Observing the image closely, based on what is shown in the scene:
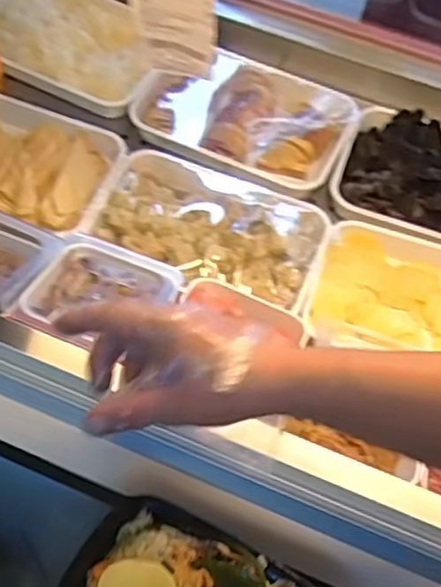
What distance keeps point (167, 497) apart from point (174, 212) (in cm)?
49.7

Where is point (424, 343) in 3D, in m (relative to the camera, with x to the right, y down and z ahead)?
(0.261, 0.071, 0.880)

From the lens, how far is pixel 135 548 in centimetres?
41.3

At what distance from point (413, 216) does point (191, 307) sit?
1.924 ft

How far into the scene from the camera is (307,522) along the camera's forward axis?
1.693 ft

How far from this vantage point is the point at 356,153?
1017mm

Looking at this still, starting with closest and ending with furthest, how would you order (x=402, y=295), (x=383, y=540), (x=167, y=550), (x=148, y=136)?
(x=167, y=550) → (x=383, y=540) → (x=402, y=295) → (x=148, y=136)

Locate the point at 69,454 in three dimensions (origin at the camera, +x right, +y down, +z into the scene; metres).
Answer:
(-0.128, 0.136, 0.520)

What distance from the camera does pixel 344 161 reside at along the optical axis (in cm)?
99.6

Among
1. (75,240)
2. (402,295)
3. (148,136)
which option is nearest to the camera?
(75,240)

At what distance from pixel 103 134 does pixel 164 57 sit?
0.510 m

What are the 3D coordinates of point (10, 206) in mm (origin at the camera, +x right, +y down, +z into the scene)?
(-292, -117, 897)

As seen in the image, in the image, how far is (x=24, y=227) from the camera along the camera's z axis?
802 millimetres

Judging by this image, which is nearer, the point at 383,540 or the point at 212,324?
the point at 212,324

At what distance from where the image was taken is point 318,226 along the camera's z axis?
93.2 centimetres

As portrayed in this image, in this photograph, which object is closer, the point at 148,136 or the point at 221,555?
the point at 221,555

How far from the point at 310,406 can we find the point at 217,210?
0.558 metres

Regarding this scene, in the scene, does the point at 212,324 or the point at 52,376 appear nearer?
the point at 212,324

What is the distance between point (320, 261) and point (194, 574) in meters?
0.554

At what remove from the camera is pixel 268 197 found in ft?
3.102

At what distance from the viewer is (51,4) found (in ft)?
3.690

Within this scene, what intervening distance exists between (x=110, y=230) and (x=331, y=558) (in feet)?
1.743

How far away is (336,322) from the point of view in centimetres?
84.9
